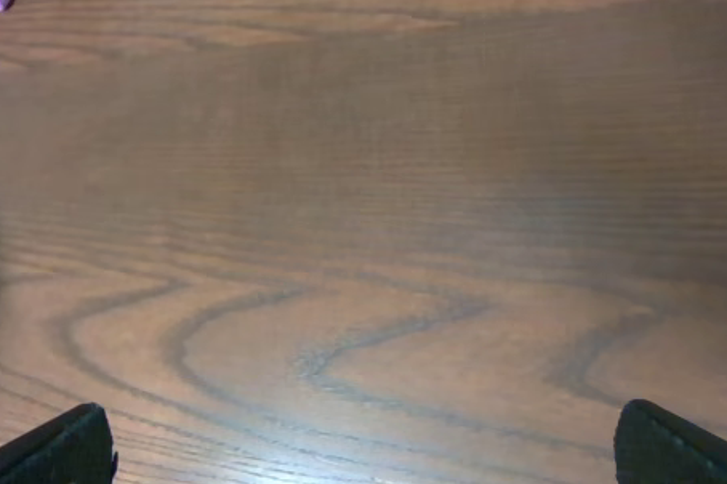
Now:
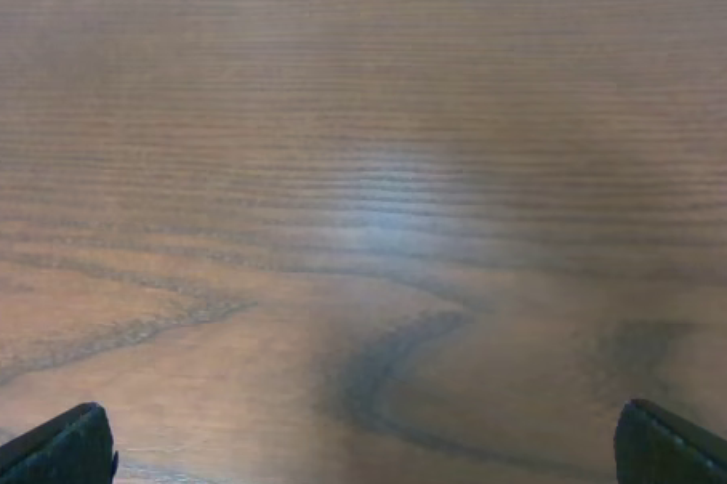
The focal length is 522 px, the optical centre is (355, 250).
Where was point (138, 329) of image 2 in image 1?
[415, 321]
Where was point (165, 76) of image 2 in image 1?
[403, 121]
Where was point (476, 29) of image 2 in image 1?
[667, 57]
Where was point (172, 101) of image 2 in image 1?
[412, 144]
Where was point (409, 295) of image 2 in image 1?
[609, 301]
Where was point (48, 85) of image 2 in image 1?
[318, 134]
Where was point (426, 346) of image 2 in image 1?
[623, 340]
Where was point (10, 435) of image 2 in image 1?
[346, 387]
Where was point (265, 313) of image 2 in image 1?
[501, 312]
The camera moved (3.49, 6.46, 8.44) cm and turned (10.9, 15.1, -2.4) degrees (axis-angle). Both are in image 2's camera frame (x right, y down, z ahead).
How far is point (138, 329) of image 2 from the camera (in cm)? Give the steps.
Same point in image 1: (415, 321)
Lens distortion: small
With the camera's turn undone = (415, 321) rotated by (-10.9, -15.1, 2.4) degrees = (270, 427)
Parallax in x = 270 − 138 = 132 px
Pixels from centre = 270 − 355 = -85 px
Depth = (focal length × move right − pixels from centre × move ahead) ÷ parallax = (522 × 3.49 − (-85) × 8.44) ÷ 132 = (1821.78 − (-717.4)) ÷ 132 = 2539.18 ÷ 132 = 19.2 cm
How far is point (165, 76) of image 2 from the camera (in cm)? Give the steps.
Same point in image 1: (403, 121)
Lens distortion: small
With the camera's turn undone = (403, 121) rotated by (-10.9, -15.1, 2.4) degrees = (268, 222)
Parallax in y = 222 − 76 = 146 px
Pixels from centre = 222 − 250 = -28 px
Depth = (focal length × move down − pixels from centre × move ahead) ÷ parallax = (522 × 6.46 − (-28) × 8.44) ÷ 146 = (3372.12 − (-236.32)) ÷ 146 = 3608.44 ÷ 146 = 24.7 cm
